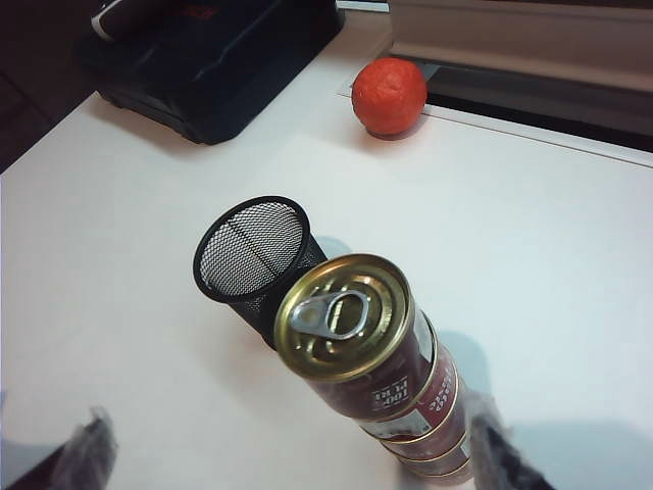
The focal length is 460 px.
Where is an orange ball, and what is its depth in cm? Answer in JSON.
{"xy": [389, 89], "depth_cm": 43.5}
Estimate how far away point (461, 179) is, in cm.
41.9
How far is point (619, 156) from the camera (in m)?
0.37
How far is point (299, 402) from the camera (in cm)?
35.0
